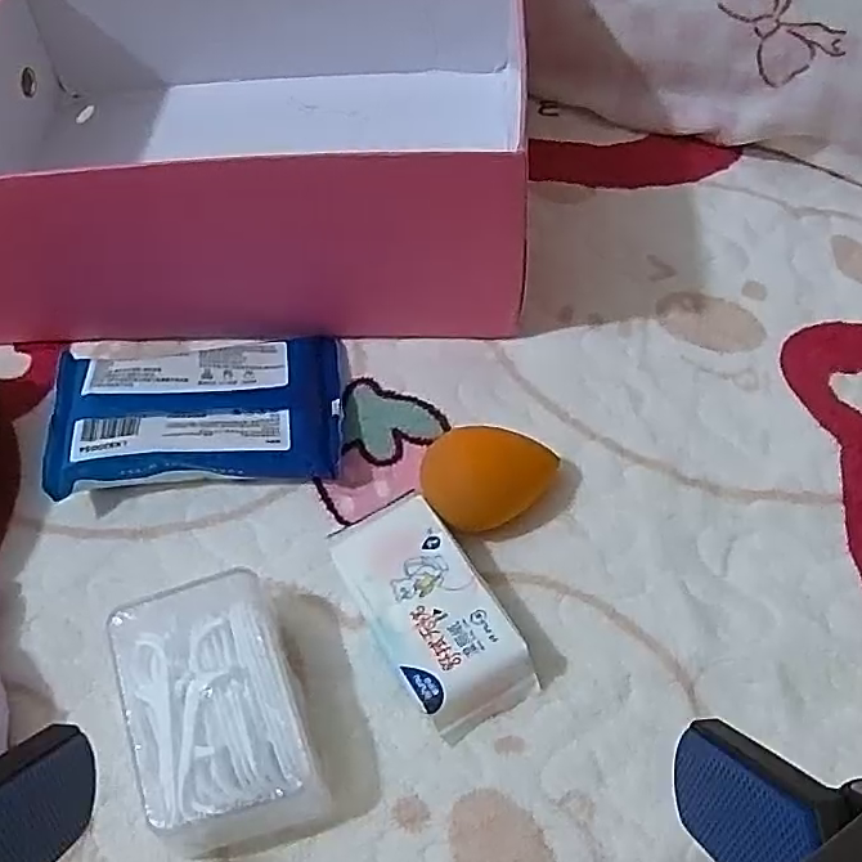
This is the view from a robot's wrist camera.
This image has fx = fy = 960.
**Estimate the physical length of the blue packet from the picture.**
12.4cm

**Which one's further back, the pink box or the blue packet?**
the pink box

